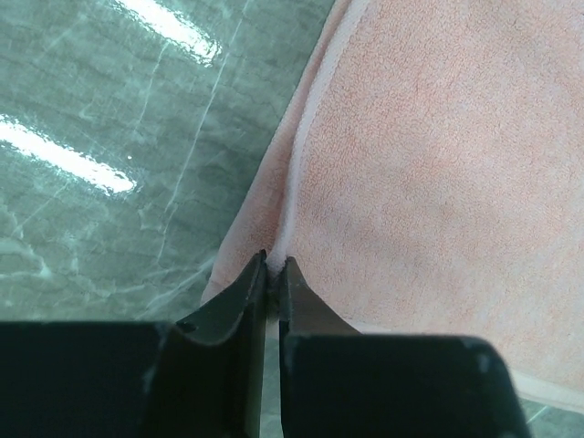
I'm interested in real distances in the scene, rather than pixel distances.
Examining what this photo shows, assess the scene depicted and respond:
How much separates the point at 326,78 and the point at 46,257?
0.142 metres

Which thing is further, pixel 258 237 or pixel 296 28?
pixel 258 237

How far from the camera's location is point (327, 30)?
150 mm

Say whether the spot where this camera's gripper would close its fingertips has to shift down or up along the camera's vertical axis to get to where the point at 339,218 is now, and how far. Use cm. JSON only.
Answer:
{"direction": "up", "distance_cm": 1.9}

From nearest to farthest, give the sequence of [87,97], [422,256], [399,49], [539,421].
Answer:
1. [87,97]
2. [399,49]
3. [422,256]
4. [539,421]

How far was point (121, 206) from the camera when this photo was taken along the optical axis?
0.494ft

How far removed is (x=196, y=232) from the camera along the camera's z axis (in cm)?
16.3

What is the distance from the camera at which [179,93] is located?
143 mm

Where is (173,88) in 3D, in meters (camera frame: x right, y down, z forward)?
(-0.047, -0.053, 0.142)

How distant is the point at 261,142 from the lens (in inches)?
6.22

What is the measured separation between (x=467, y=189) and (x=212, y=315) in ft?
0.516

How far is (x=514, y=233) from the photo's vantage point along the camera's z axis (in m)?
0.207

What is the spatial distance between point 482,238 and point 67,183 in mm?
209

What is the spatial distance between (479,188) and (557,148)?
5.1 cm

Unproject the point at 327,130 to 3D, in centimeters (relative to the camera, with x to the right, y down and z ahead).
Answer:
(1.6, -4.1, 16.2)

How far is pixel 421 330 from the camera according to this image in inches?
8.33

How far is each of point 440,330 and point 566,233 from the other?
9.9 centimetres

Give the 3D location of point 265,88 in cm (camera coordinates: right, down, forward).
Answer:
(-1.1, -5.6, 15.1)

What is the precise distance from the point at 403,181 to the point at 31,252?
0.170 meters

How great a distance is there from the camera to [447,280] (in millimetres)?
204

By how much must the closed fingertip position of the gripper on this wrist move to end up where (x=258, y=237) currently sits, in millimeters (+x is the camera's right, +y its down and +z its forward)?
(-9, -10, 22)

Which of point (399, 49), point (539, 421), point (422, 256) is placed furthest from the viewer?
point (539, 421)

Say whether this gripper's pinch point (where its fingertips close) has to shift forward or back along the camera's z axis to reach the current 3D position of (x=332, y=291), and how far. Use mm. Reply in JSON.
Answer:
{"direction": "forward", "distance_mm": 39}

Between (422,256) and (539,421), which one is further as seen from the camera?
(539,421)

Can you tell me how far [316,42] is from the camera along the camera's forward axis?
0.151m

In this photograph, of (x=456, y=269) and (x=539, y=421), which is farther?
(x=539, y=421)

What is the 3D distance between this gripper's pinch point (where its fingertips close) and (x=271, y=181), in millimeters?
39
